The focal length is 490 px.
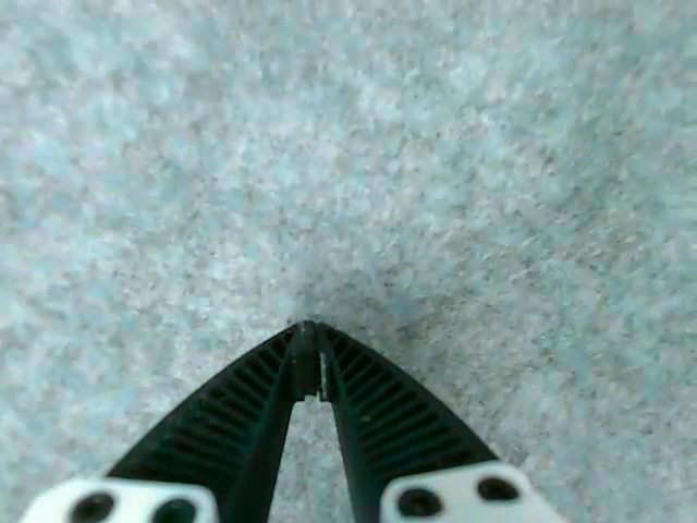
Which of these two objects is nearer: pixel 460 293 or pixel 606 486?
pixel 460 293

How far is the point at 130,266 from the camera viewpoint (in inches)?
4.31

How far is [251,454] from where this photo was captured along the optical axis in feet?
0.28

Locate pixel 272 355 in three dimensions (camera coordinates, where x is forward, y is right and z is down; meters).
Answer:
(0.108, -0.014, 0.022)

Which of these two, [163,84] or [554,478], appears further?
[554,478]

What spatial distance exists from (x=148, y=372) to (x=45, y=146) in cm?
5.5

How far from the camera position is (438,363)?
123 millimetres

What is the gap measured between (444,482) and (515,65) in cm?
8.0

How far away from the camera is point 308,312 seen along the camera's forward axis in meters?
0.12

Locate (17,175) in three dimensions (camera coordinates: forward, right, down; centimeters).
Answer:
(10.2, -6.5, -1.6)

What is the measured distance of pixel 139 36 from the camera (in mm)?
95

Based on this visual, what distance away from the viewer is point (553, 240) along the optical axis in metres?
0.11

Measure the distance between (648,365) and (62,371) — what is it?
0.14 m

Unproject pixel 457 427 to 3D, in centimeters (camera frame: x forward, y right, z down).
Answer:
(8.9, 2.2, 3.1)

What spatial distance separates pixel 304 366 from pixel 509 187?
60 millimetres

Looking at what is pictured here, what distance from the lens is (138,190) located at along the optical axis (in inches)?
4.10

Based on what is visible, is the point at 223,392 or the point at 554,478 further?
the point at 554,478

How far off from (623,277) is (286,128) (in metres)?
0.09

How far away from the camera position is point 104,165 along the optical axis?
0.10 meters

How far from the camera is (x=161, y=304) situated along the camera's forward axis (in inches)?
4.45
